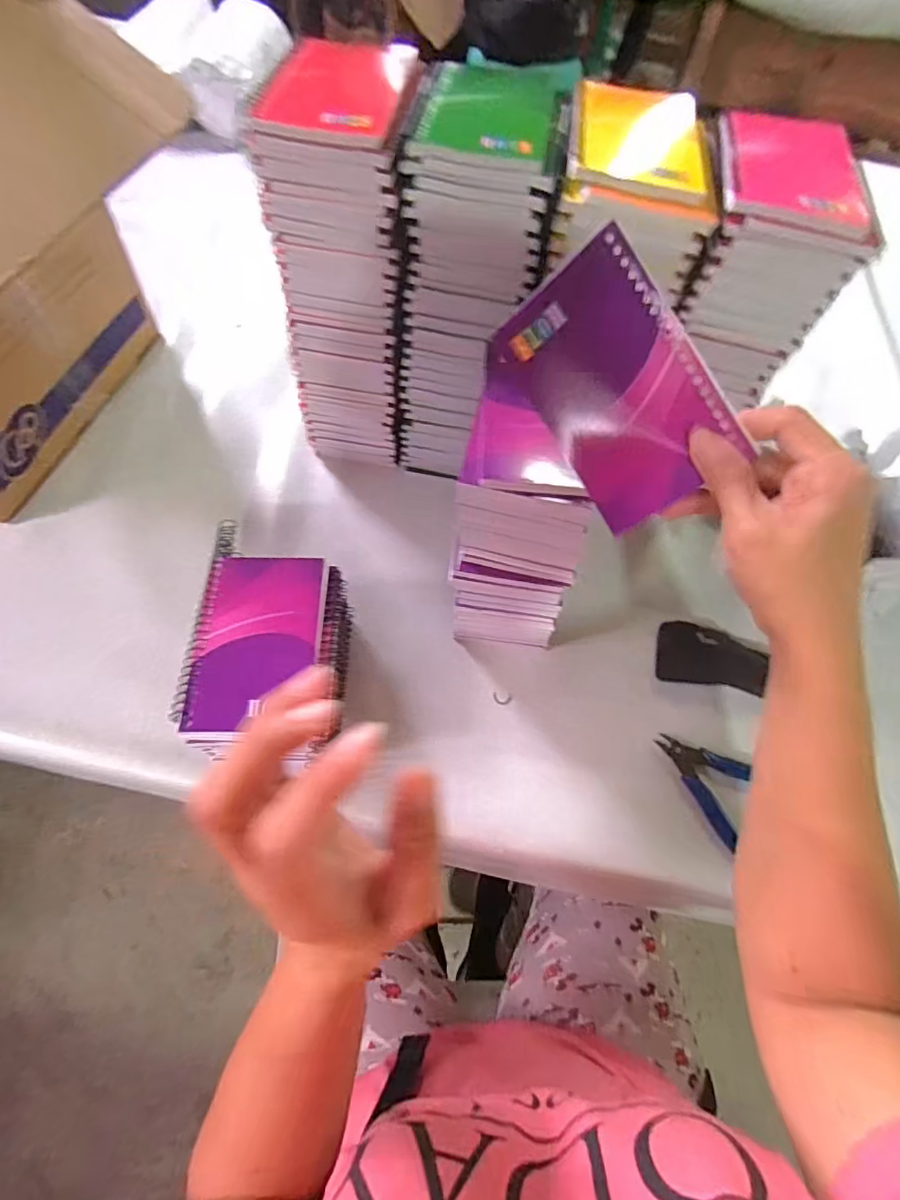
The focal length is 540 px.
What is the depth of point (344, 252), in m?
0.411
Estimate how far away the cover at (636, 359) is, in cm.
28.3
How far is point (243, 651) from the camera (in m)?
0.367
